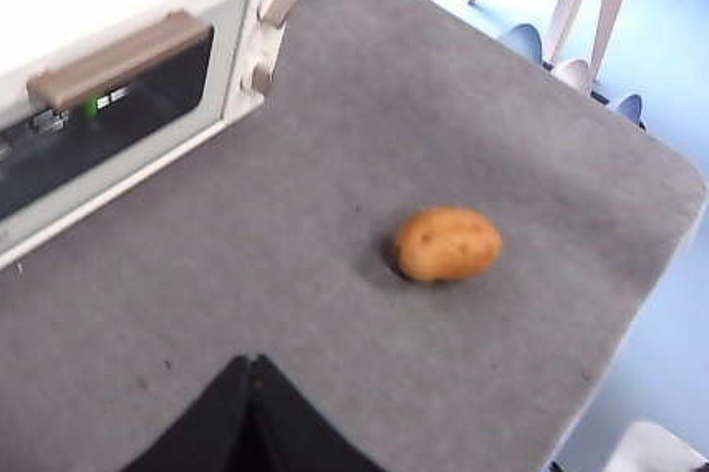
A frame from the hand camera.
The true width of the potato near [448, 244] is six centimetres.
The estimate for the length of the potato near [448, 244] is nine centimetres.
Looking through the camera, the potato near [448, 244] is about sixty-three centimetres away.
